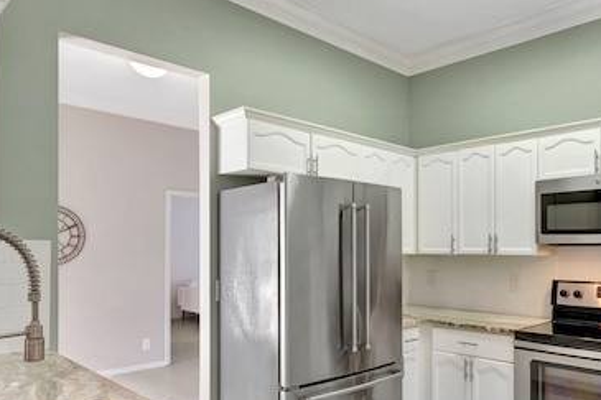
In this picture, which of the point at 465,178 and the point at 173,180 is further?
the point at 173,180

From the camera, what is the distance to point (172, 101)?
18.5 feet

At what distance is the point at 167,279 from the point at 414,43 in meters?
3.83

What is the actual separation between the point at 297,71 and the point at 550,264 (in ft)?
7.02

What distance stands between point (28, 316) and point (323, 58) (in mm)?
2447

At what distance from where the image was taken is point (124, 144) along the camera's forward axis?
5.91 m

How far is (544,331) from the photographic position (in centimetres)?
277

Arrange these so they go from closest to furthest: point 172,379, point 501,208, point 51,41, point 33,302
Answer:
point 33,302, point 51,41, point 501,208, point 172,379

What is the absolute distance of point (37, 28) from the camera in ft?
8.24

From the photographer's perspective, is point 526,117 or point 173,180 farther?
point 173,180

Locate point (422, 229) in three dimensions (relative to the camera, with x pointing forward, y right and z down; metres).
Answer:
(3.73, 0.91, 0.22)

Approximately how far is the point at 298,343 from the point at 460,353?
1.19 meters

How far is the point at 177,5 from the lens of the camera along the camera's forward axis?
300cm

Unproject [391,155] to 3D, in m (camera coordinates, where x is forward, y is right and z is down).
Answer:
(3.65, 0.66, -0.31)

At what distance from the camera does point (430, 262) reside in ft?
13.2

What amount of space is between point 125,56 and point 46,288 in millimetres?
1228

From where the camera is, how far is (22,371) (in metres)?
1.78

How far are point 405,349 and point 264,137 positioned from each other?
159cm

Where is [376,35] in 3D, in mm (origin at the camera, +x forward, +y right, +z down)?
(3836, 570, -1194)

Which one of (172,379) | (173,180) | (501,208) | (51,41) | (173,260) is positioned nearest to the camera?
(51,41)

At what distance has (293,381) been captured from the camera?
253 cm

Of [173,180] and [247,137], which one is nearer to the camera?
[247,137]

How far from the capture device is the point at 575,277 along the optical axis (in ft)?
10.2
